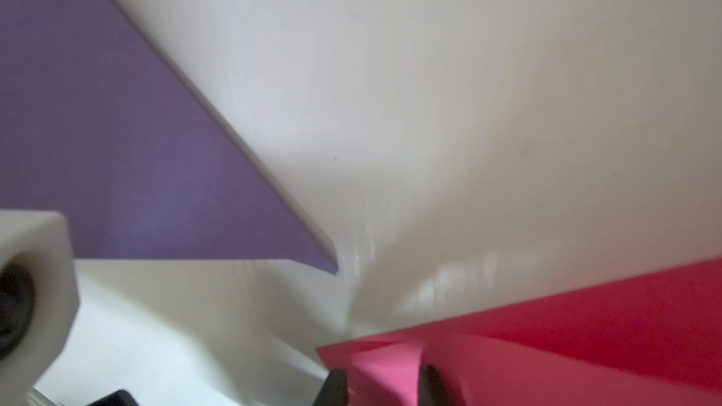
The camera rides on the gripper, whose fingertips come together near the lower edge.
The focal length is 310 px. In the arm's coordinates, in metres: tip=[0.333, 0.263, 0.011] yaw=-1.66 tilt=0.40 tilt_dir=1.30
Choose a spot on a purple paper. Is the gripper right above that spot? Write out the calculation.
Purple paper: pixel (66, 123)
Spot straight below the gripper: (385, 375)
Error right in the image ≈ -0.112 m
Error up in the image ≈ 0.068 m
Image right, in the arm's axes = (cos(yaw), sin(yaw)) = (cos(-1.66), sin(-1.66)) = (-0.089, -0.996)
Image up, in the arm's axes = (-sin(yaw), cos(yaw)) = (0.996, -0.089)
Move = error right × image right + error up × image up = -0.112 × (-0.089, -0.996) + 0.068 × (0.996, -0.089) = (0.078, 0.105) m
Goal = tip + move = (0.333, 0.263) + (0.078, 0.105) = (0.411, 0.368) m
Length of the move = √(0.078² + 0.105²) = 0.131 m
Lined up (within 0.02 m)? 0.131 ≥ 0.02, so no
